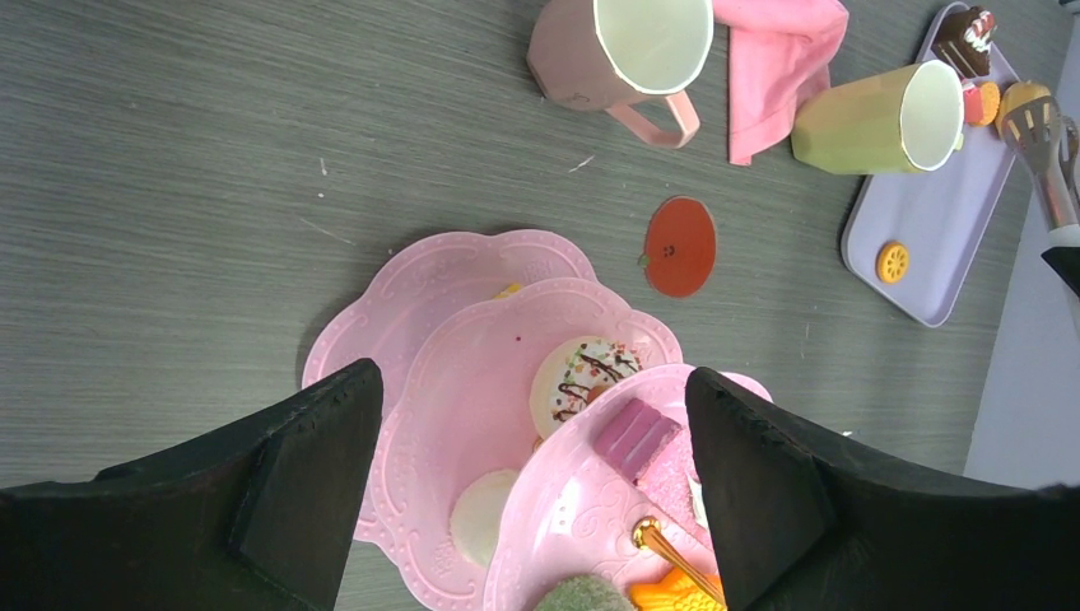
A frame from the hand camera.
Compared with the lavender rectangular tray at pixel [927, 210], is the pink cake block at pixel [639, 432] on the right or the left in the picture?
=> Left.
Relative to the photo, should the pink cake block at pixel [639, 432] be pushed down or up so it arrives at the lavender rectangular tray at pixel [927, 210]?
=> Up.
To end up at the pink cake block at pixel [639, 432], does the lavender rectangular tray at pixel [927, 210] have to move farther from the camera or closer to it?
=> Closer.
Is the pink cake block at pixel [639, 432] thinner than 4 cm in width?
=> Yes.
